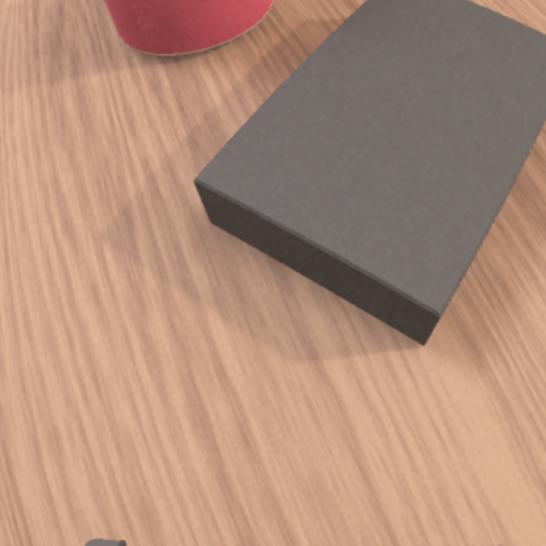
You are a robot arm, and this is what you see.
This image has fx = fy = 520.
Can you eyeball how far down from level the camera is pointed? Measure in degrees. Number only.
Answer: 64
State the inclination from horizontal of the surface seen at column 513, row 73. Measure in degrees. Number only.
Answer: 0
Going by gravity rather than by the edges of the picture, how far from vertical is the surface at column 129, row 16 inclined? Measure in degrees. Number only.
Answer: 0
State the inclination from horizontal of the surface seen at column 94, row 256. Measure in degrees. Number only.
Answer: 0
